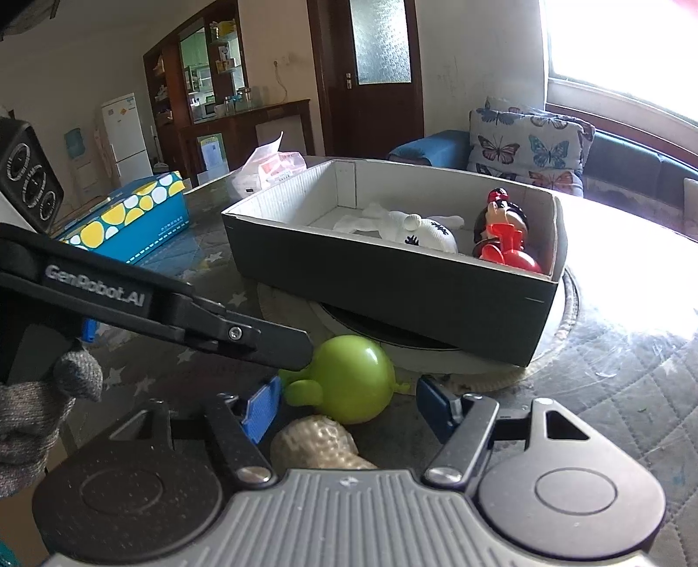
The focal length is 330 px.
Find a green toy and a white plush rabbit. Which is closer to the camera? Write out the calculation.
Green toy: at (354, 380), depth ≈ 15.0 cm
White plush rabbit: at (415, 229), depth ≈ 26.2 cm
Comparison: 15.0 < 26.2
Answer: green toy
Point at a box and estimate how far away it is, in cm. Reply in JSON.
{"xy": [393, 284], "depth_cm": 21.5}
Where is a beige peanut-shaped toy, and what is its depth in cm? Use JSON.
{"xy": [316, 443], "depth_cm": 13.3}
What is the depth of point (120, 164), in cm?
304.7
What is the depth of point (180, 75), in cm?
312.3
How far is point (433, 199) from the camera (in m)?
0.358
